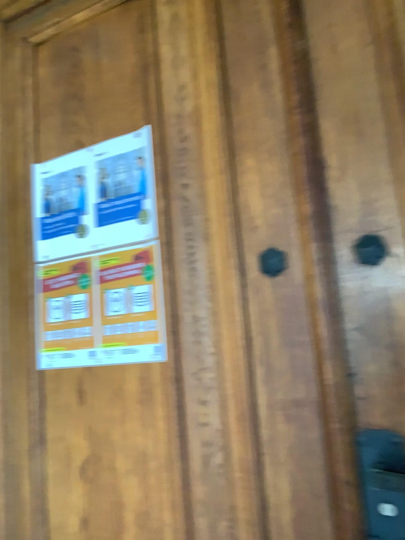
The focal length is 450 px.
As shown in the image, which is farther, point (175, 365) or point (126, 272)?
point (126, 272)

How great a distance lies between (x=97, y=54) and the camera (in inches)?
51.4

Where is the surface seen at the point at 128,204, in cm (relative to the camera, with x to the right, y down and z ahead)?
(-19, -16, 118)

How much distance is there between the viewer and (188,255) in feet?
3.55

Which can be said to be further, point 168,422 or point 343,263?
point 168,422

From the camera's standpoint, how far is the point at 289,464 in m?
0.93

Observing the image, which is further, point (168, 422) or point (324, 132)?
point (168, 422)

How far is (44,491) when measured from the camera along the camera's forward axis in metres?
1.22

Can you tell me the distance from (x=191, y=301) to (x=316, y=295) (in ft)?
0.98

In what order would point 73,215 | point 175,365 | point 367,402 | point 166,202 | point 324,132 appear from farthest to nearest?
point 73,215 → point 166,202 → point 175,365 → point 324,132 → point 367,402

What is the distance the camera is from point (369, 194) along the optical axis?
91cm

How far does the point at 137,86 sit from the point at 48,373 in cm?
83

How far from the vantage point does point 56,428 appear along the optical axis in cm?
122

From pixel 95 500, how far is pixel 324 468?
0.61 m

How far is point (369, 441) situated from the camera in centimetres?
86

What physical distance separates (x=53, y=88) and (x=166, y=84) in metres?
0.43

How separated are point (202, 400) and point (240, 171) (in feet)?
1.77

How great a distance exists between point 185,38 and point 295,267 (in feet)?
2.21

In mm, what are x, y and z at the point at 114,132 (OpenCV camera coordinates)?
(-242, -363, 1238)

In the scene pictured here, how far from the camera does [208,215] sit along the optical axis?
1.08 metres

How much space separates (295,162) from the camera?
0.97 meters

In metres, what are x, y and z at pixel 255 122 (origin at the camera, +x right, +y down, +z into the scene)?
(0.13, -0.33, 1.05)

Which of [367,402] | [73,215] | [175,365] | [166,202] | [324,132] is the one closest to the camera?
[367,402]
